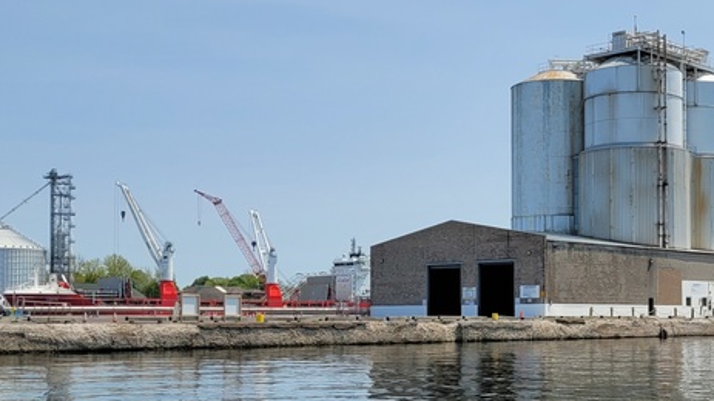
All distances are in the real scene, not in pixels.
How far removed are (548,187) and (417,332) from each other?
91.1 feet

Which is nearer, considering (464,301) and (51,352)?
(51,352)

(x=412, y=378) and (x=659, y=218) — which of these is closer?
(x=412, y=378)

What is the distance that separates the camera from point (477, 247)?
66.0 metres

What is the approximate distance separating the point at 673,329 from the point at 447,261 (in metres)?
15.3

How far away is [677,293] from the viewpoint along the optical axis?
70740mm

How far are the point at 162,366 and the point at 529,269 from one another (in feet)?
105

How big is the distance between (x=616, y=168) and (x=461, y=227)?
46.1 ft

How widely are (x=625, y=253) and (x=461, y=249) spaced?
11285mm

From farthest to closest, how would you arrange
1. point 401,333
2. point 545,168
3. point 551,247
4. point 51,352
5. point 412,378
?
point 545,168 > point 551,247 > point 401,333 > point 51,352 > point 412,378

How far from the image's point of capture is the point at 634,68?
7370 centimetres

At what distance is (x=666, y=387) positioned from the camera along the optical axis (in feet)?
81.4

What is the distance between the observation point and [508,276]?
6599cm

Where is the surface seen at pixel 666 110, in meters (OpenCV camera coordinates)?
(22.74, -6.73, 74.16)

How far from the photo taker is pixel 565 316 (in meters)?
61.1

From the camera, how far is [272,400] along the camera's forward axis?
915 inches

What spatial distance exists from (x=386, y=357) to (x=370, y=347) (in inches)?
332

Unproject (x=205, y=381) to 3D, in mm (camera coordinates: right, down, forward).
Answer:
(-4145, 5029, 28897)

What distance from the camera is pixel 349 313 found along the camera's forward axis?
7348cm

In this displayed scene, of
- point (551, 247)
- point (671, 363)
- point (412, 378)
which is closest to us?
point (412, 378)

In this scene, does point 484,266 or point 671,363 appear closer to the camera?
point 671,363

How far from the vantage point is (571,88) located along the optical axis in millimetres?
78284

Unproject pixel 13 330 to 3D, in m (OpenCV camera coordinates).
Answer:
(-13.74, 5.33, 43.35)
